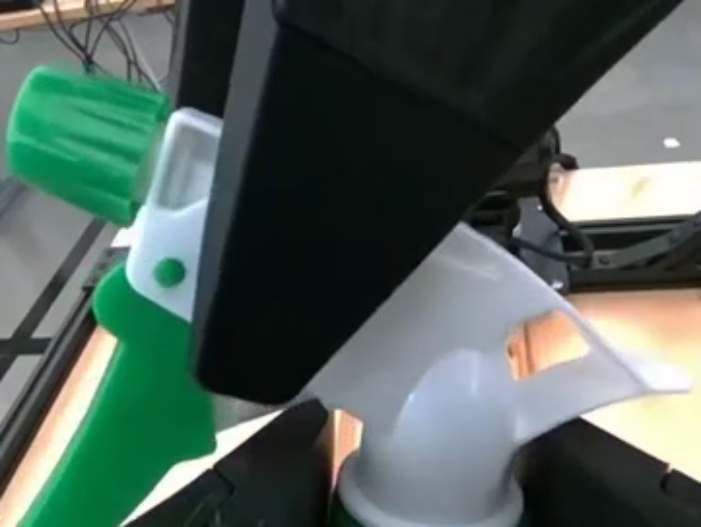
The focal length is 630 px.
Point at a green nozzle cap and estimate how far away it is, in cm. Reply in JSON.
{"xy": [86, 121], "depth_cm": 7.1}
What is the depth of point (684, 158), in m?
2.141
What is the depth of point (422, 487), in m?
0.079
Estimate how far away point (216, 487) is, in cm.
7.1
